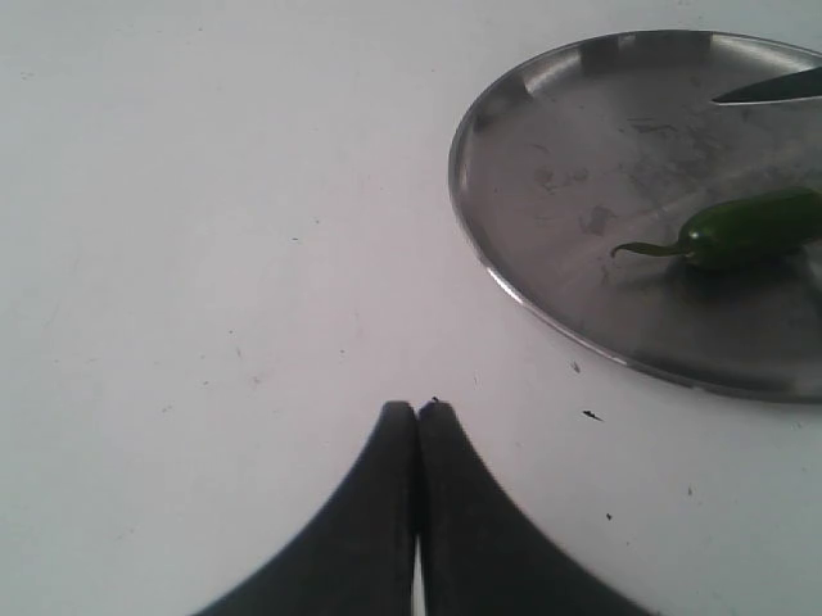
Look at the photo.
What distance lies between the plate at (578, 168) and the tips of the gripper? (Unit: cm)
24.4

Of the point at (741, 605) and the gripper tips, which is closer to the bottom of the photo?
the point at (741, 605)

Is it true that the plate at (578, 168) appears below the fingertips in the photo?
no

